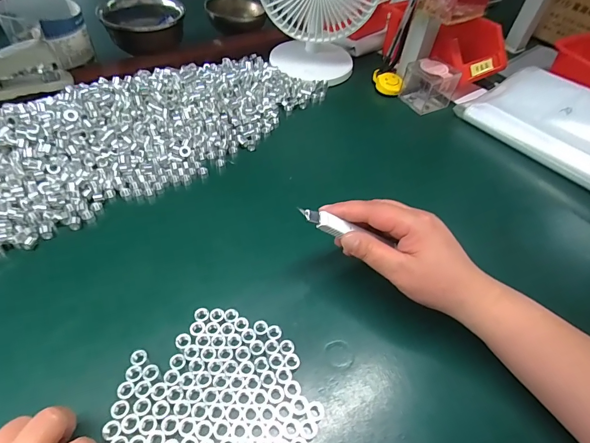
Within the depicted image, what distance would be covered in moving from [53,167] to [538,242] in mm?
553

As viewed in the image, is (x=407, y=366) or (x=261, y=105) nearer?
(x=407, y=366)

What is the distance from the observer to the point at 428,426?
264mm

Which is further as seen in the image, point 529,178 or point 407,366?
point 529,178

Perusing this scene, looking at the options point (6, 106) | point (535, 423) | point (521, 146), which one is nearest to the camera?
point (535, 423)

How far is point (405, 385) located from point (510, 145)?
0.38 m

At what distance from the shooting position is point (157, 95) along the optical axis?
18.06 inches

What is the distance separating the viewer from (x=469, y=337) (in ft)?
0.94

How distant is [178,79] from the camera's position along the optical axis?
0.48 m

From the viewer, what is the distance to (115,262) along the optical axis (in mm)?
348

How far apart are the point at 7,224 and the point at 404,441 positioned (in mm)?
394

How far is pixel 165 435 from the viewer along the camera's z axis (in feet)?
0.81

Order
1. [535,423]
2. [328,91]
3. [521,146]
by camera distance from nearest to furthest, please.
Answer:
1. [535,423]
2. [521,146]
3. [328,91]

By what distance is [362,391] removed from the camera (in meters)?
0.28

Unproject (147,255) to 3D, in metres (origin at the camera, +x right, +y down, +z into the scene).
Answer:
(-0.145, 0.033, 0.352)

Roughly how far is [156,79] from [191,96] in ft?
0.17

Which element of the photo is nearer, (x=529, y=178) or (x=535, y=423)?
(x=535, y=423)

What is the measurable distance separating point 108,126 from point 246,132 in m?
0.16

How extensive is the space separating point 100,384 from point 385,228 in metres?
0.25

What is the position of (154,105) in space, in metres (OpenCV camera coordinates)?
(-0.176, -0.145, 0.452)

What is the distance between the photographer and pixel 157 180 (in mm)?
406

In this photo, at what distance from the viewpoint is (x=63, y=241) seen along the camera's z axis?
0.36 m

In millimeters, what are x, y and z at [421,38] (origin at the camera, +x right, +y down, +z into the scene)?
(186, -269, 530)
